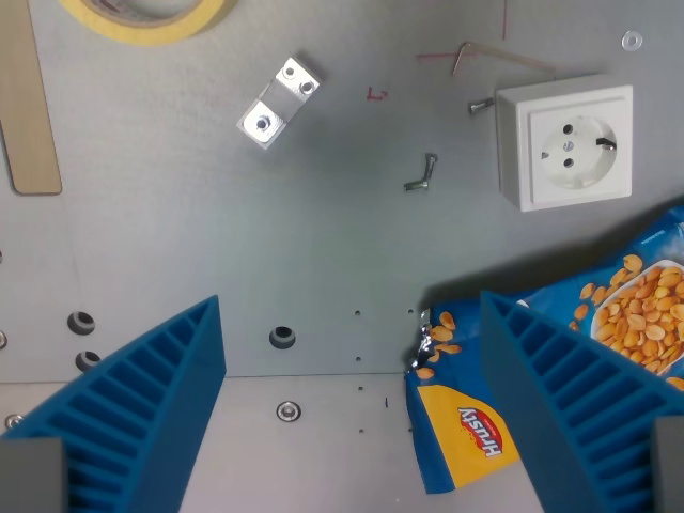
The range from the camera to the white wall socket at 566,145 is 361 mm.
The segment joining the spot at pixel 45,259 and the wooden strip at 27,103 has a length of 98 mm.
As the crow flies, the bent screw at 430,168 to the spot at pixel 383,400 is 169 mm.
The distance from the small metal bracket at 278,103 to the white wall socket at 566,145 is 162 mm.
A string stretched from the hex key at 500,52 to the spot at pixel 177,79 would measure 185 mm.
